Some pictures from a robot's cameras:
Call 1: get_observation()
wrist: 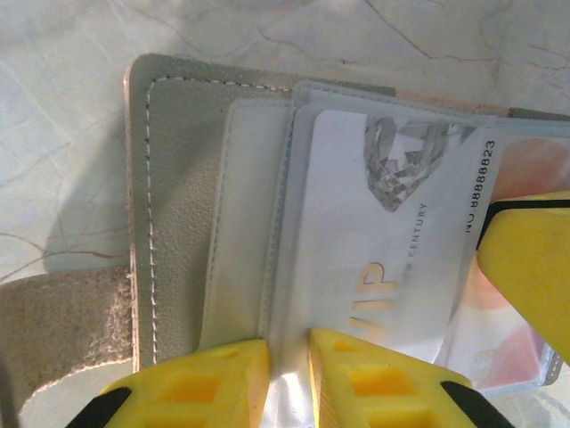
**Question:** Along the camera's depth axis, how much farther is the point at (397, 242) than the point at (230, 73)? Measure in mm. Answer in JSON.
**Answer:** {"result_mm": 22}

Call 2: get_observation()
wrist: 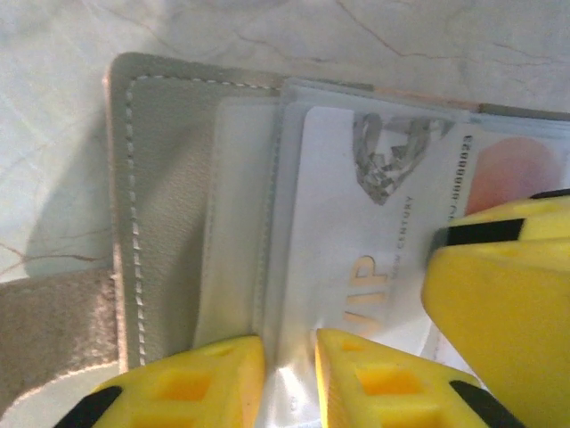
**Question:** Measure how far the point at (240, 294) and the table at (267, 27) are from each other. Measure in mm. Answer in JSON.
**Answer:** {"result_mm": 57}

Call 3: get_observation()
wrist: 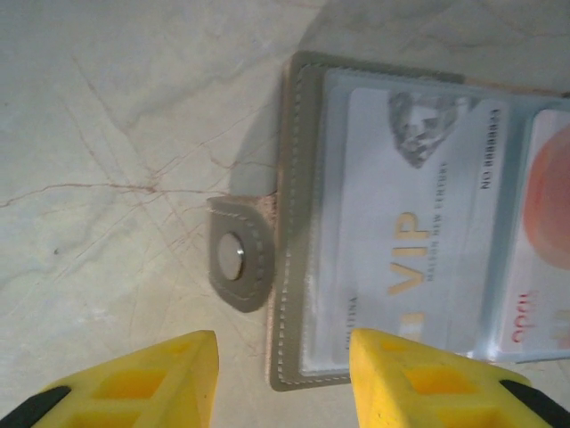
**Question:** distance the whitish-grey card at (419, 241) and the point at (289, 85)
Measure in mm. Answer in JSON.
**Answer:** {"result_mm": 63}

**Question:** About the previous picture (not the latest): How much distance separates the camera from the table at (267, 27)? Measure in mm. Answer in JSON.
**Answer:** {"result_mm": 69}

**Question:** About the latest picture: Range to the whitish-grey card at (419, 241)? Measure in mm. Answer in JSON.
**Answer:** {"result_mm": 112}

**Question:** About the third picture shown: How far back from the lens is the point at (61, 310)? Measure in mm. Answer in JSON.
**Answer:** {"result_mm": 97}

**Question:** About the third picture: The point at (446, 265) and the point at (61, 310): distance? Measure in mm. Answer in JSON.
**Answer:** {"result_mm": 119}

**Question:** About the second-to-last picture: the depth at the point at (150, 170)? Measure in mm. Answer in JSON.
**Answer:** {"result_mm": 65}

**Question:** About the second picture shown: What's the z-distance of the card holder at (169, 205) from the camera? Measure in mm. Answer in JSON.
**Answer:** {"result_mm": 67}

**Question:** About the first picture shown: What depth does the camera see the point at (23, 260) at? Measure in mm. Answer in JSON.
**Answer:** {"result_mm": 60}

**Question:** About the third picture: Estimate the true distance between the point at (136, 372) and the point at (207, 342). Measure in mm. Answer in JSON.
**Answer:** {"result_mm": 18}

